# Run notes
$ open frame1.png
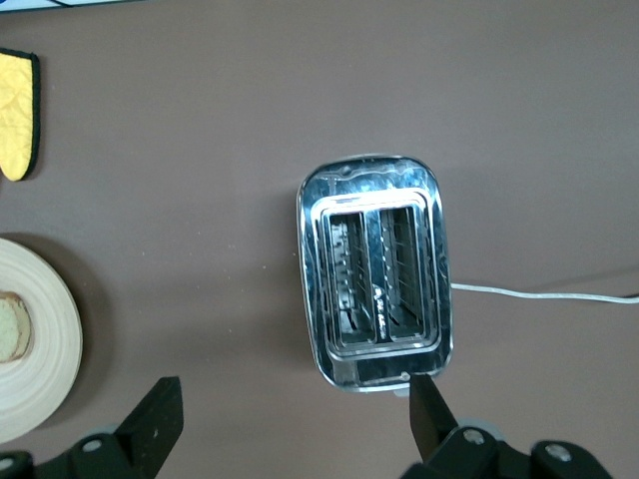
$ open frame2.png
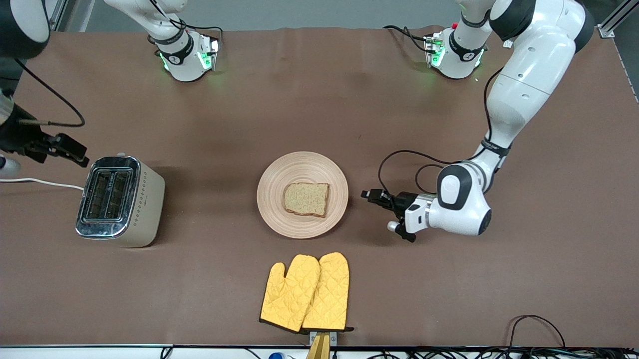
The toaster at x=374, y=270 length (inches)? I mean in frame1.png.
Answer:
9.8 in
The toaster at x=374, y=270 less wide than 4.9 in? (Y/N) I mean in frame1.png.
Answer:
N
